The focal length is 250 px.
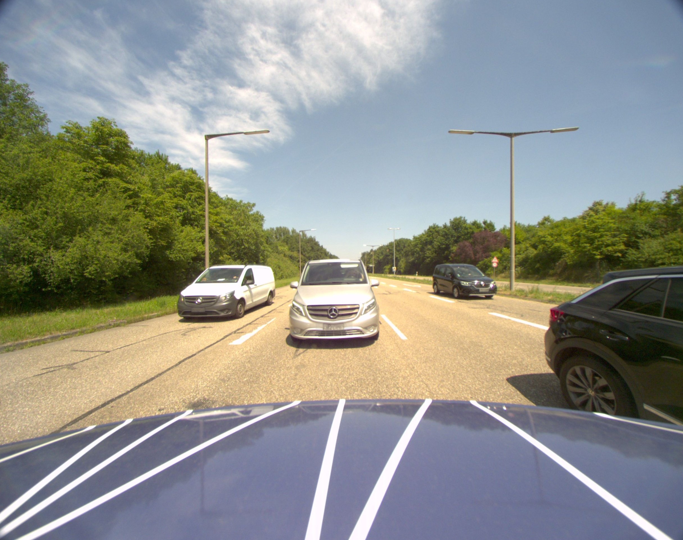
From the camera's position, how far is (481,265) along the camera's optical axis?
42.3 metres

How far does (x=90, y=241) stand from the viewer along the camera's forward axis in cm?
908

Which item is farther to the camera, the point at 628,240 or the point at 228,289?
the point at 628,240

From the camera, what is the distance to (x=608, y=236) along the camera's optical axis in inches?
889

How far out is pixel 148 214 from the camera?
13.9 meters

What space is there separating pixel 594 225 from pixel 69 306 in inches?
1487

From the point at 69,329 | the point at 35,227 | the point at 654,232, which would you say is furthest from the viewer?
the point at 654,232

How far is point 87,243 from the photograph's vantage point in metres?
9.21

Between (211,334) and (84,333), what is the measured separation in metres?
3.26

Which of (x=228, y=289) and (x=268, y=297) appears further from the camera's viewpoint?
(x=268, y=297)

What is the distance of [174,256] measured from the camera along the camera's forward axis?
50.0ft

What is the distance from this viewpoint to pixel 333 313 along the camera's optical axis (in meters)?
4.86

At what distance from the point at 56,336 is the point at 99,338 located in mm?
803

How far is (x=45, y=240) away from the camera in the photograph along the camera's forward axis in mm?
9140

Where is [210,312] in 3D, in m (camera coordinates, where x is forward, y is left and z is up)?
(7.66, 3.93, -1.28)

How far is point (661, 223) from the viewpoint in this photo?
22.6m

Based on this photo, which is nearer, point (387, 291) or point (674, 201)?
point (387, 291)

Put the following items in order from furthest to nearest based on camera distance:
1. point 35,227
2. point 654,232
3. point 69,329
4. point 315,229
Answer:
1. point 315,229
2. point 654,232
3. point 35,227
4. point 69,329

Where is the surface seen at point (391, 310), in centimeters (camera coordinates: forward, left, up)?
(1018, -198, -164)

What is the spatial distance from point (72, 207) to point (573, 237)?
120 ft

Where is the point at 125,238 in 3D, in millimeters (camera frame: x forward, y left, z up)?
(11429, 9660, 1409)

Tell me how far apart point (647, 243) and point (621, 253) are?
5.89 feet

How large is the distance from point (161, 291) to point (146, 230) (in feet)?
17.0
